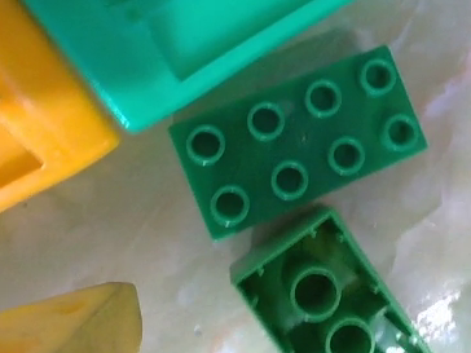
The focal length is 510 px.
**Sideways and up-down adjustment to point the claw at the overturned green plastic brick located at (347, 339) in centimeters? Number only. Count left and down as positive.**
-1, 4

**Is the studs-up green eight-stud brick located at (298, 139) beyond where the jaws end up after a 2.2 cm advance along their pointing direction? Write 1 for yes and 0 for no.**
1

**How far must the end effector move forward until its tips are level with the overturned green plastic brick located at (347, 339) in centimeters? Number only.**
2

